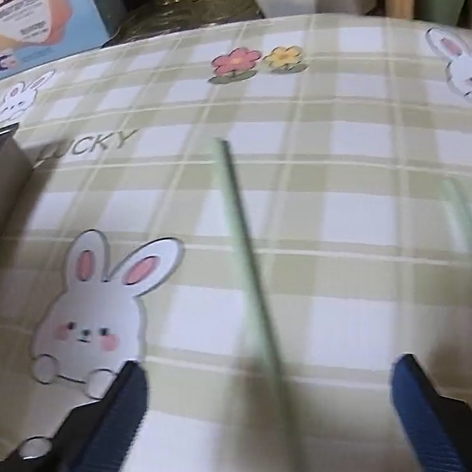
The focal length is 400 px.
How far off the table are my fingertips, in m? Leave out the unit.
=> 0.030
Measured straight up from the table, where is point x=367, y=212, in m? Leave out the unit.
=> 0.000
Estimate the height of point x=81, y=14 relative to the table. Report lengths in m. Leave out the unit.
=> 0.028
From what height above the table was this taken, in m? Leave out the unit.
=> 0.158
